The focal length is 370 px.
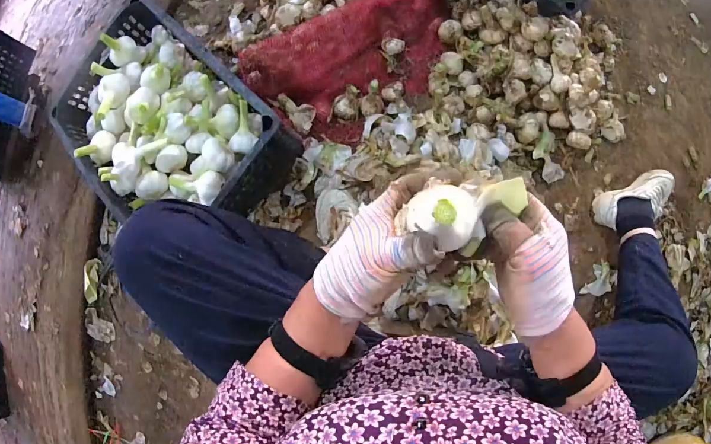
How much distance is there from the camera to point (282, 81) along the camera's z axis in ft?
2.320

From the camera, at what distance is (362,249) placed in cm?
30.2

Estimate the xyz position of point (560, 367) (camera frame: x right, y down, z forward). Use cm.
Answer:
(18.4, 13.6, 27.9)

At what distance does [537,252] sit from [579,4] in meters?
0.556

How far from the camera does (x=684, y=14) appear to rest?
0.671 m

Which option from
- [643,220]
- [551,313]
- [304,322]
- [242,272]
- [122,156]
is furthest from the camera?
[643,220]

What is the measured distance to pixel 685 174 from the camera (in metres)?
0.639

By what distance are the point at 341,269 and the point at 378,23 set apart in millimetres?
601

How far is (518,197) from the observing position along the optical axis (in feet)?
0.930

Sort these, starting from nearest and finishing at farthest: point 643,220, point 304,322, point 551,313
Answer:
1. point 551,313
2. point 304,322
3. point 643,220

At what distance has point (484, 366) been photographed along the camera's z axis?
1.194 feet

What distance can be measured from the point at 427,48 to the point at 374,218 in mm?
574

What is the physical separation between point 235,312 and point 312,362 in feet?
0.377

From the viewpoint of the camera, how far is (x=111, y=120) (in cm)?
53.5

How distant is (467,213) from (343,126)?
49.2 cm

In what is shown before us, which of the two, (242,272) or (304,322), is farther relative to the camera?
(242,272)

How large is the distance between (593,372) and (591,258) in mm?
498

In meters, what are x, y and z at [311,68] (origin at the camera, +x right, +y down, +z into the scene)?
(-0.095, -0.309, 0.695)

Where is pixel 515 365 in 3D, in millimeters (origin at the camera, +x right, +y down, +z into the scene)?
(164, 153, 335)

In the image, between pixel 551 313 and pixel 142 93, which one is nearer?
pixel 551 313

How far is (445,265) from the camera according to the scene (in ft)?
1.001

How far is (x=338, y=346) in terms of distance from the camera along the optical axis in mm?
337
